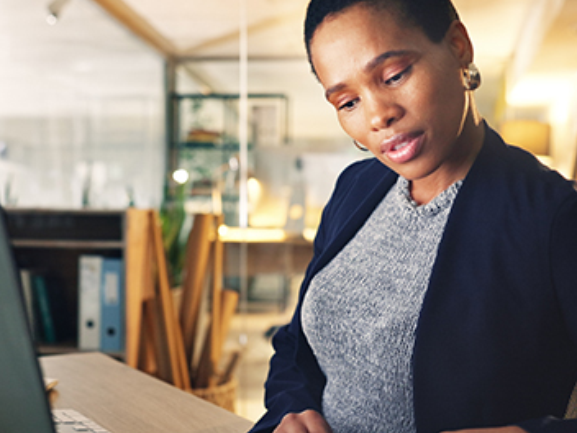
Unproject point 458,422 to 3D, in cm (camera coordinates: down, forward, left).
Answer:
(25, 85, -21)

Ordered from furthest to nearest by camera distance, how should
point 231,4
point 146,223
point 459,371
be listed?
1. point 231,4
2. point 146,223
3. point 459,371

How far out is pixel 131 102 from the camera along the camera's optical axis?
5.15 meters

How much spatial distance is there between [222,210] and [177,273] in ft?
1.65

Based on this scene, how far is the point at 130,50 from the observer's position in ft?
17.3

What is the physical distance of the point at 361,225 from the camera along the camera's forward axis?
1068mm

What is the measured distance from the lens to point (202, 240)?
2912 millimetres

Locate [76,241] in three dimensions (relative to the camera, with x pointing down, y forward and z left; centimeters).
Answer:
(11, 290, 90)

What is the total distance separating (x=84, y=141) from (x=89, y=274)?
96.5 inches

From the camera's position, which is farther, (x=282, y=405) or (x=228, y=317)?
(x=228, y=317)

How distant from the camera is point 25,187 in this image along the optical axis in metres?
4.60

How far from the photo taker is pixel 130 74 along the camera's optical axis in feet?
17.2

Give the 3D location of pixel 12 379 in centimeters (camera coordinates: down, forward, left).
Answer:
(9, 36, 14)

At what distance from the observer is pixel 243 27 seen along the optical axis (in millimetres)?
4114

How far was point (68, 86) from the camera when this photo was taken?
16.3 ft

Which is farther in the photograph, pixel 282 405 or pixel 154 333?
pixel 154 333

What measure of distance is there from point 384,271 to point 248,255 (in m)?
2.49

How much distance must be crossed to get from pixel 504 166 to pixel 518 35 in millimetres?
4577

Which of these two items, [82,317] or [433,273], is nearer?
[433,273]

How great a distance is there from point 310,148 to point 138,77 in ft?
6.77

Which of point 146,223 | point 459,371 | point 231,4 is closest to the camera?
point 459,371

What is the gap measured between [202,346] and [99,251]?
2.04ft

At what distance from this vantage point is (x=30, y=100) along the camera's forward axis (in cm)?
467
